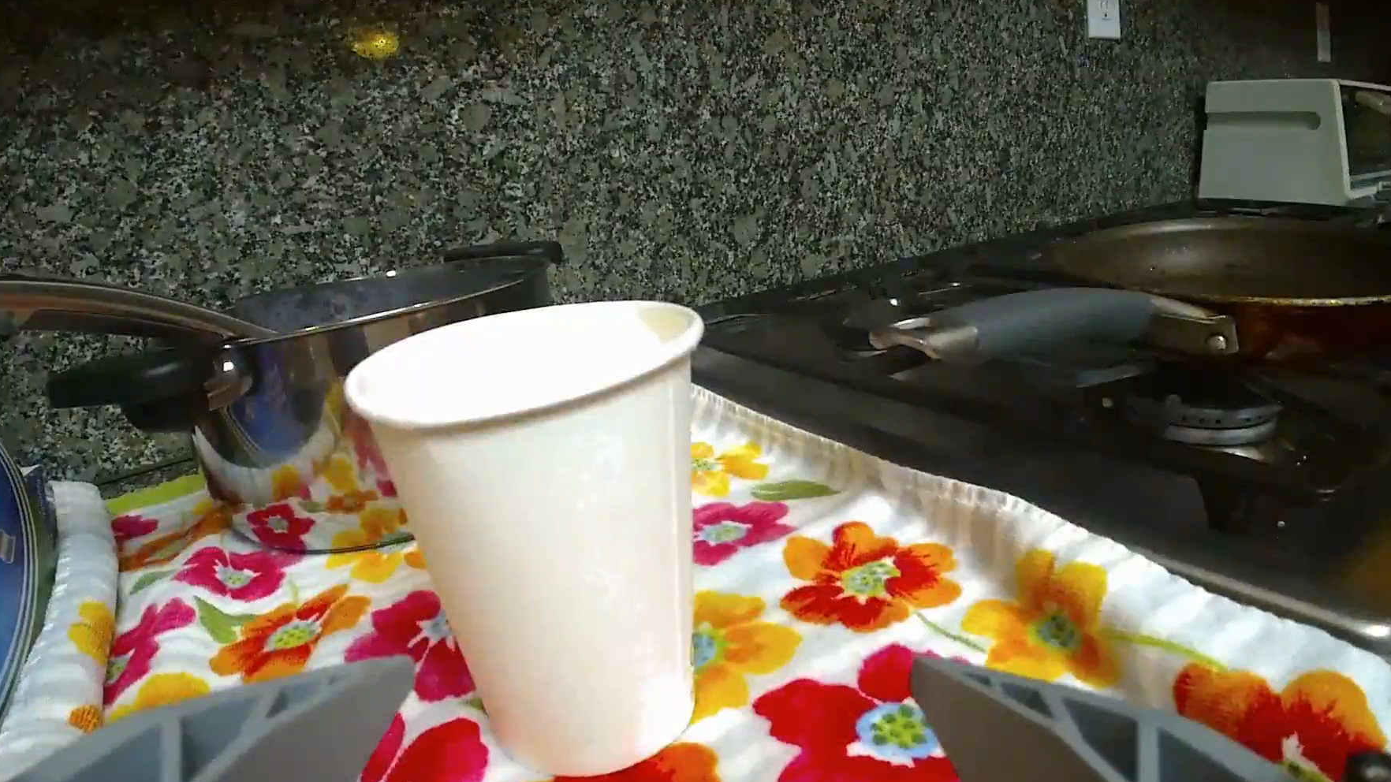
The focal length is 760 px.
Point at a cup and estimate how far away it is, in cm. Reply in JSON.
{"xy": [530, 433], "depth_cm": 14.8}
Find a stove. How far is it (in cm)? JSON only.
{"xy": [1315, 493], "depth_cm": 22.3}
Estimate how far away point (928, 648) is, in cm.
22.2
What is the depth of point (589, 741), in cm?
19.0
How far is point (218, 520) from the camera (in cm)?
37.8
